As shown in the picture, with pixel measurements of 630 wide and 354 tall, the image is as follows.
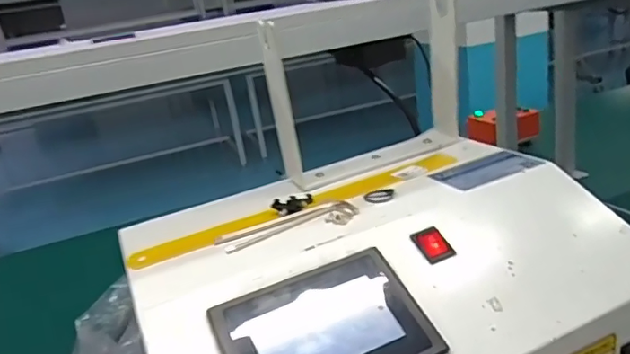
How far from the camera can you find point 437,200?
1.509ft

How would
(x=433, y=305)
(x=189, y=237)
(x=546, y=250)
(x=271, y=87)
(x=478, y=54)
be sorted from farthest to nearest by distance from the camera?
(x=478, y=54) > (x=271, y=87) > (x=189, y=237) > (x=546, y=250) > (x=433, y=305)

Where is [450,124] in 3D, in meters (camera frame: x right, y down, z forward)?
(0.151, -0.059, 0.581)

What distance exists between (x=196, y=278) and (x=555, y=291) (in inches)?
10.71

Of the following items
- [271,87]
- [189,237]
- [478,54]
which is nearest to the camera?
[189,237]

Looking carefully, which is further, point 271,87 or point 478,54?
point 478,54

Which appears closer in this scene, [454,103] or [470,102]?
[454,103]

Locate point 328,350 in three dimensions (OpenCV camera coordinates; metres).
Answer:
(0.009, 0.115, 0.346)

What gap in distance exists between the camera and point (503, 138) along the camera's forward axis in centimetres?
104.9

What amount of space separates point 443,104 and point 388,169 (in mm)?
103

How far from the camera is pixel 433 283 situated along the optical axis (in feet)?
1.293

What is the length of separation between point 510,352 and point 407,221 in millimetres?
127

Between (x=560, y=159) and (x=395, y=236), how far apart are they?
849mm

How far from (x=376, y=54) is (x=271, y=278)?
427mm

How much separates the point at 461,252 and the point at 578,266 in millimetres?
90

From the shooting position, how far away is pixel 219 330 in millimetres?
356

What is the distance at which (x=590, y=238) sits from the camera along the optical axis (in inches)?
16.71

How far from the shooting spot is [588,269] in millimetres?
403

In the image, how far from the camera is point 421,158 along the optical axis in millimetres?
547

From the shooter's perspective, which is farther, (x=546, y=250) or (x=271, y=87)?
(x=271, y=87)

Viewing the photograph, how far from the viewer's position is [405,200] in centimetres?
46.9

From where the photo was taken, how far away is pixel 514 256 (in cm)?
41.3

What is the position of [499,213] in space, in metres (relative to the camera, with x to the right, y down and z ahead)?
(0.157, 0.031, 0.442)
